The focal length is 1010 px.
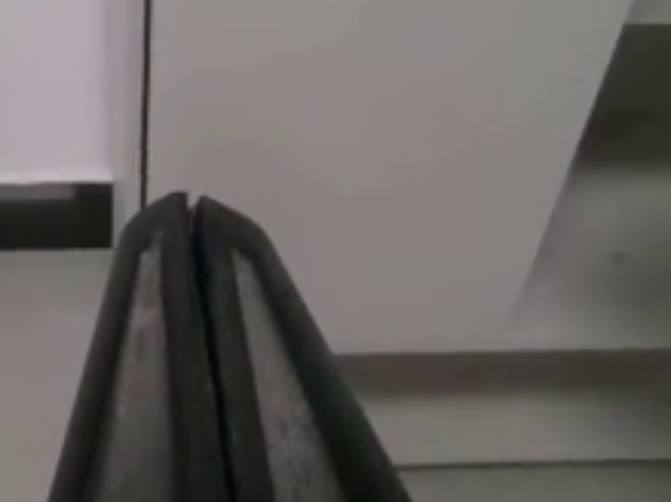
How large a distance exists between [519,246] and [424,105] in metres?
0.120

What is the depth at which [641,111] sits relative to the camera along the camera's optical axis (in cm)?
83.1

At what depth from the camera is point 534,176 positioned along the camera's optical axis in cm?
56.2

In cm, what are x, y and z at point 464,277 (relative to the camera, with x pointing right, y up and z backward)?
(6.9, -1.5, -60.0)

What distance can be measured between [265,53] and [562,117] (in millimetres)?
161

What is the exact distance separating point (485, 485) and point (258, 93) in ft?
1.221

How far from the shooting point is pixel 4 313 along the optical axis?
0.740 m

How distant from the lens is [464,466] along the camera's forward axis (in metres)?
0.740

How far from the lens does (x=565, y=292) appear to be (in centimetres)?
68.8

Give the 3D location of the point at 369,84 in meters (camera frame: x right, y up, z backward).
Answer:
(0.014, 0.081, -0.499)

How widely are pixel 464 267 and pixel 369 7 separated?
181 millimetres

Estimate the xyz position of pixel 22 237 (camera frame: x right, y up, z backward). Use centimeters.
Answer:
(-25.6, 1.2, -79.0)

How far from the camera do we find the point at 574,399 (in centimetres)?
76.8

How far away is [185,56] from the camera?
18.19 inches

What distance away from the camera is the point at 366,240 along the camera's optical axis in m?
0.562

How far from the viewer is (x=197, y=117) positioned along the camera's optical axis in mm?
486

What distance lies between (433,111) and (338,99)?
0.050 metres
